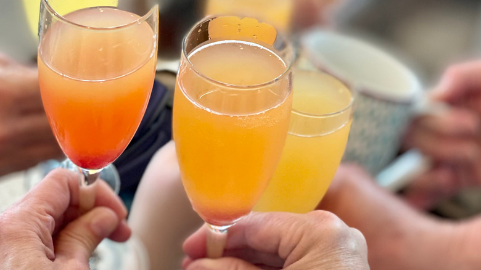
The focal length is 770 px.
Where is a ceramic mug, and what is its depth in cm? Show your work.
Location: (370, 93)
Edges: (339, 34), (396, 155)
Span in pixels = √((396 − 339)² + (155 − 34)²) = 134 px
True span ≈ 9.3 cm
Depth = focal length × true span ÷ span in pixels = 770 × 9.3 ÷ 134 = 53.4 cm
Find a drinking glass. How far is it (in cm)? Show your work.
Location: (230, 118)
Edges: (215, 256), (241, 18)
Span in pixels = √((241 − 215)² + (256 − 18)²) = 239 px
True span ≈ 11.6 cm
Depth = focal length × true span ÷ span in pixels = 770 × 11.6 ÷ 239 = 37.4 cm
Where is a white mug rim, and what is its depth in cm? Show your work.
Location: (361, 84)
Edges: (302, 37), (417, 96)
Span in pixels = √((417 − 302)² + (96 − 37)²) = 129 px
True span ≈ 8.6 cm
Depth = focal length × true span ÷ span in pixels = 770 × 8.6 ÷ 129 = 51.3 cm
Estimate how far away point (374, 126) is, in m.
0.514
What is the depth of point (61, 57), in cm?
37.9
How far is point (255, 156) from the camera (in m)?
0.367
